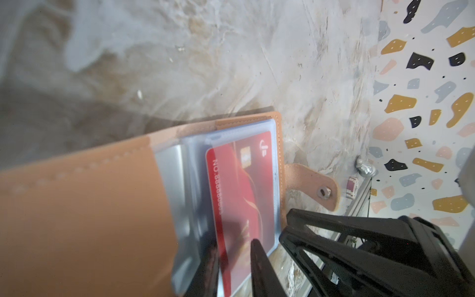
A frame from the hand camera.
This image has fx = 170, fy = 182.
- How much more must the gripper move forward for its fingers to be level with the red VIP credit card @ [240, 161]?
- Looks like 2.0 cm.
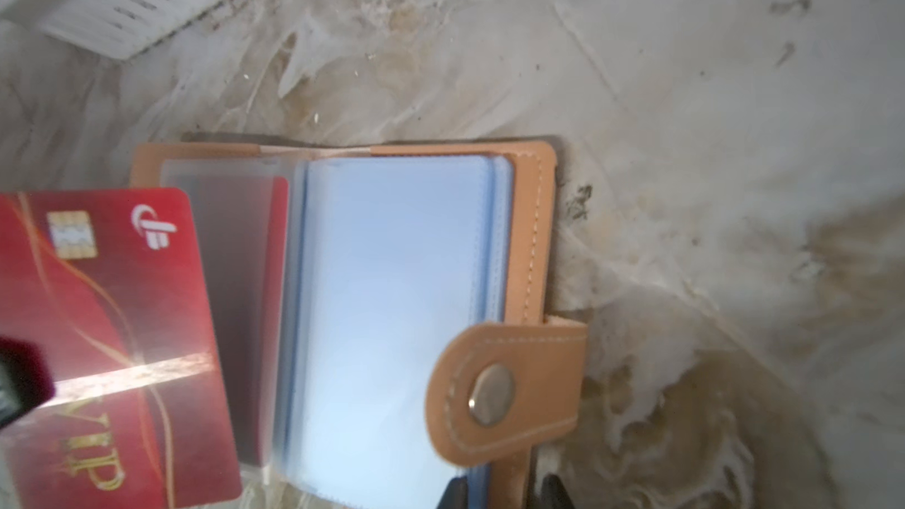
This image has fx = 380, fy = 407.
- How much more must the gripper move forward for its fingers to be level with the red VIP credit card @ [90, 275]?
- Looks like 2.2 cm.
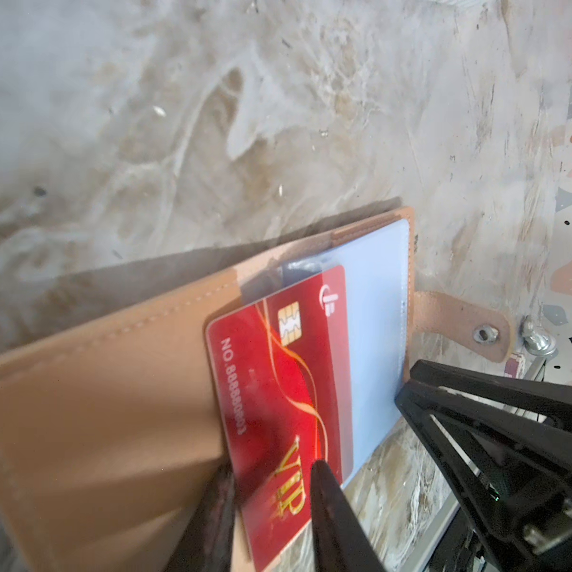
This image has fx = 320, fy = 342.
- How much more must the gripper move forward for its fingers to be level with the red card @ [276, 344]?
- Looks like 1.5 cm.
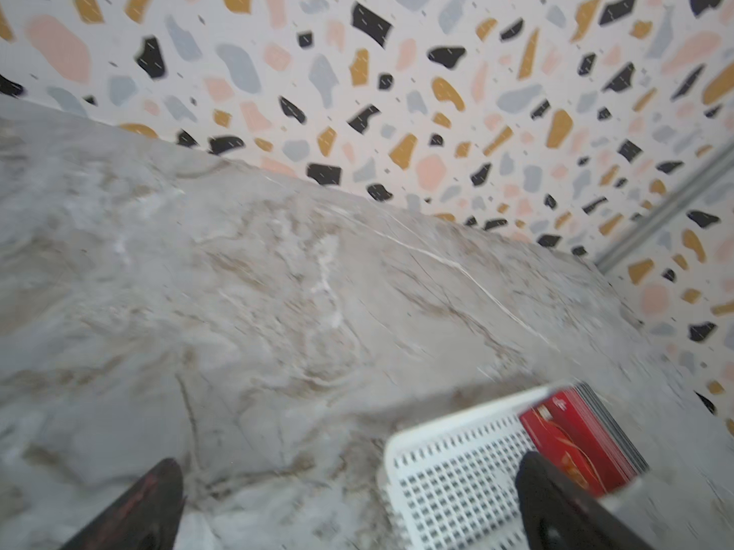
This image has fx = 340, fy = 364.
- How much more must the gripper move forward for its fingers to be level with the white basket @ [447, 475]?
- Looks like 12.5 cm.
